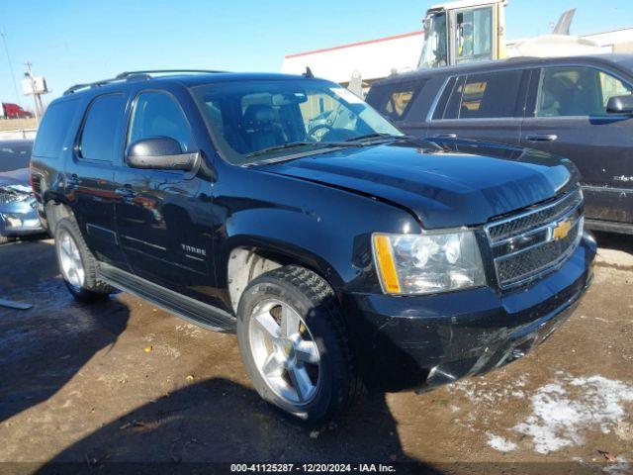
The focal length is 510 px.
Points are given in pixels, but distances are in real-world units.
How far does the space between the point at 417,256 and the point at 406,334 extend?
0.34 meters

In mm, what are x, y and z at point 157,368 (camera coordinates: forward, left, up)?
(3627, 1121, -925)

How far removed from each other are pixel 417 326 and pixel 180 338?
2.46 meters

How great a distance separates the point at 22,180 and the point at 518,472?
25.7 ft

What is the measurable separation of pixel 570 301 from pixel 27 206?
24.5 ft

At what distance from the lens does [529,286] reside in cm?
249

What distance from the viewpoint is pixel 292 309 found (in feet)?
8.60

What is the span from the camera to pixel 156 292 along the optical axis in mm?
3742

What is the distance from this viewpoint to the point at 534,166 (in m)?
2.79

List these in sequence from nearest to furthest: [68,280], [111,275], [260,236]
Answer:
[260,236]
[111,275]
[68,280]

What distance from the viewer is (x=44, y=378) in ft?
11.8

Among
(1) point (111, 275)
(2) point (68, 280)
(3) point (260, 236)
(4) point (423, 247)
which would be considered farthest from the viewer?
(2) point (68, 280)

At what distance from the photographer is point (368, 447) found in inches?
103

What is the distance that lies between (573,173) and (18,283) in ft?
18.7

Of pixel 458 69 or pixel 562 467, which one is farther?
pixel 458 69

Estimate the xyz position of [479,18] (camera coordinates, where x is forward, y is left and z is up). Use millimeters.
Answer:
(10039, -3179, 4280)

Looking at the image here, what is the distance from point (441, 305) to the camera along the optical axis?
2225 mm

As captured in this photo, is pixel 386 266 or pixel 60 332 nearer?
pixel 386 266

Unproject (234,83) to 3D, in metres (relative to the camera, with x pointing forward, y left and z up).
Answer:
(3.56, 0.57, 1.07)

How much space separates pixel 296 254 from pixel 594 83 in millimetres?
4021

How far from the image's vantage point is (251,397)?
3.16 m

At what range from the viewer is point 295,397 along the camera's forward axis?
2852 millimetres
